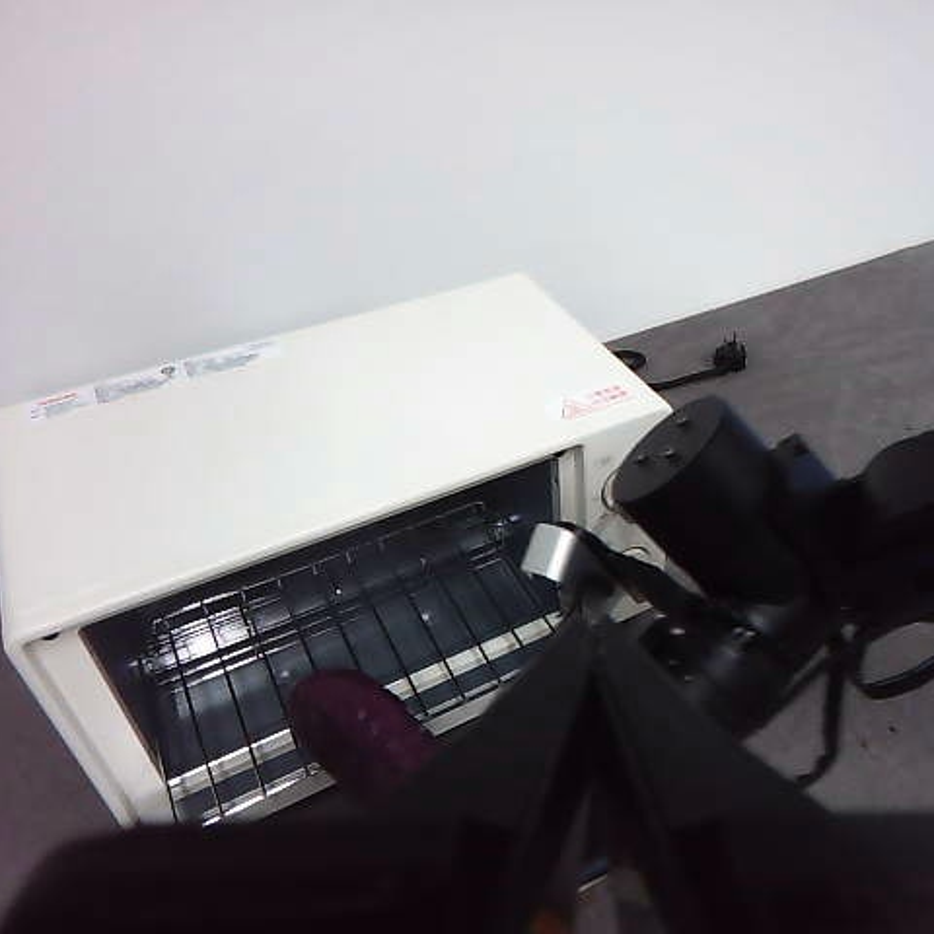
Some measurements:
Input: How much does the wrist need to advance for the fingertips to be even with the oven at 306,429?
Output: 15.2 inches.
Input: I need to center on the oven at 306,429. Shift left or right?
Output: Left.
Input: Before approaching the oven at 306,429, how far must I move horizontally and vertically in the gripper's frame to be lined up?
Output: 6.6 inches to the left and 3.5 inches down.
